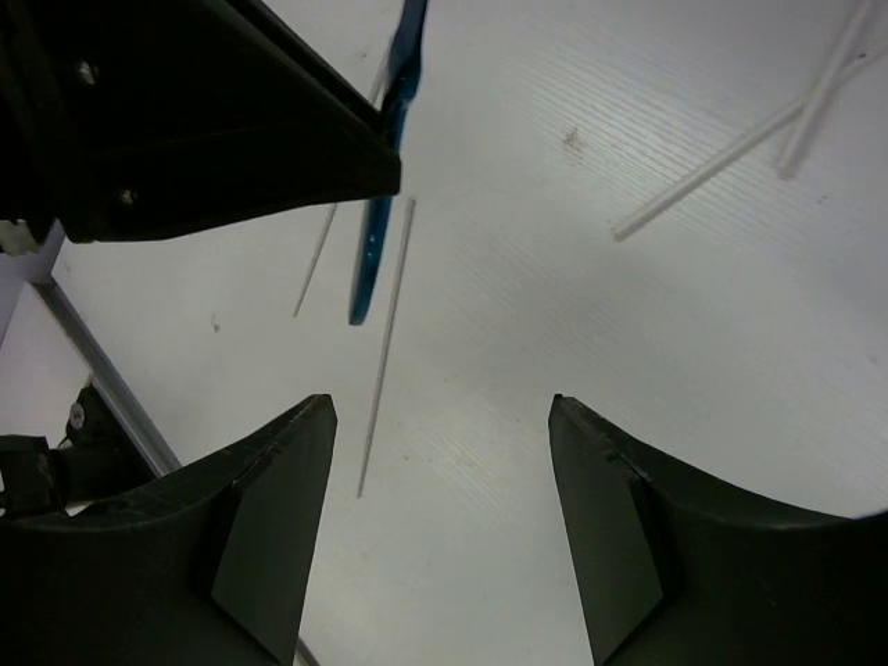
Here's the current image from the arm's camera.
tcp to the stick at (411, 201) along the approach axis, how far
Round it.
Roughly 26cm ahead of the tips.
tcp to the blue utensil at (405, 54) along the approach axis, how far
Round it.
Roughly 7cm ahead of the tips.
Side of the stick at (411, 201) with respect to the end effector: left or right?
Left.
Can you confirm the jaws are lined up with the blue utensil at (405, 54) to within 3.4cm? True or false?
false
